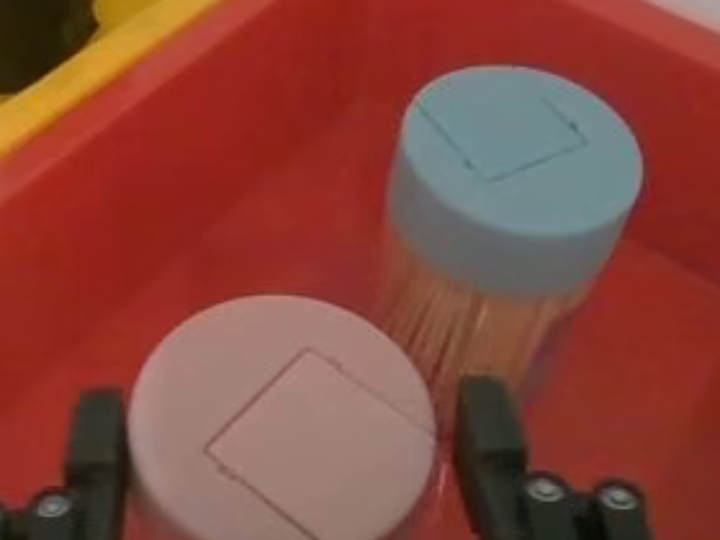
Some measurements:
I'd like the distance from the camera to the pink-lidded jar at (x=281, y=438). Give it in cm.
Maybe 16.1 centimeters.
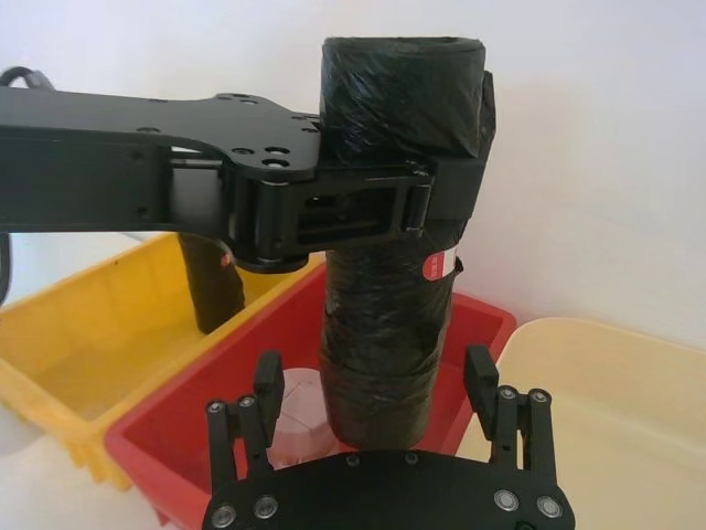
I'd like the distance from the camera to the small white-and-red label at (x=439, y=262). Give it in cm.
Maybe 14.4 centimeters.
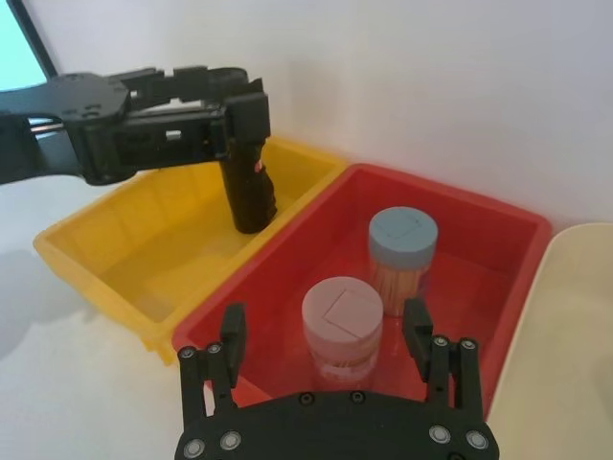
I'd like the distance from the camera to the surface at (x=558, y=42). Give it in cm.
Maybe 24.2 centimeters.
